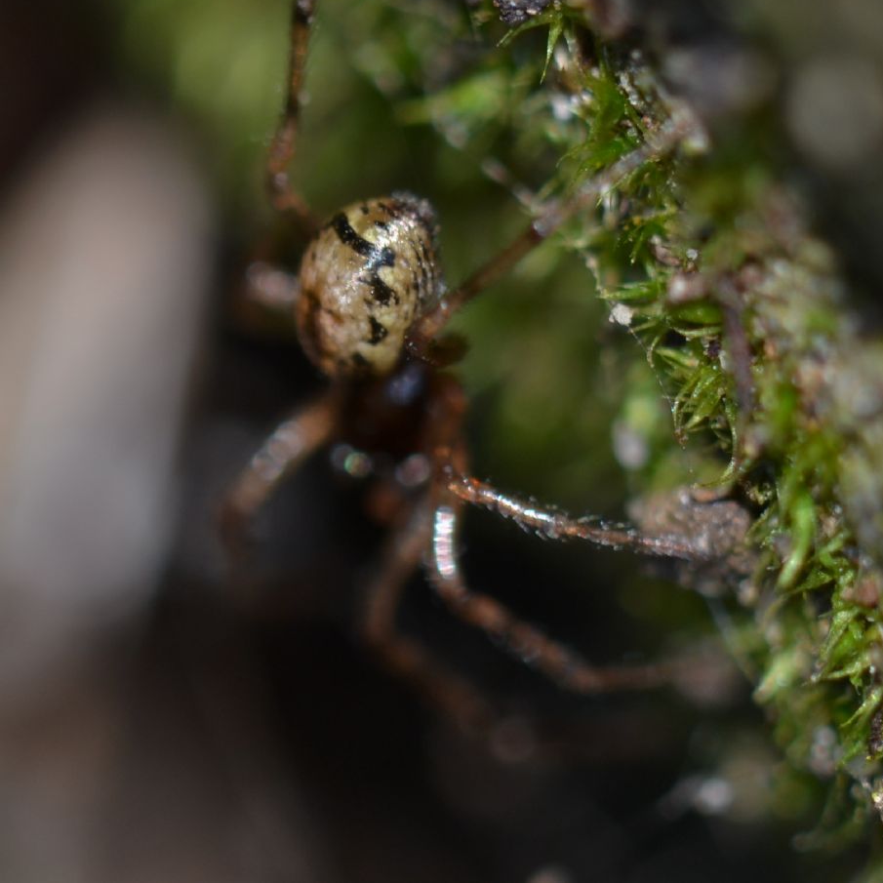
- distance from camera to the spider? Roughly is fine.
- ~3 centimetres.
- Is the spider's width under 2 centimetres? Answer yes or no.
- Yes.
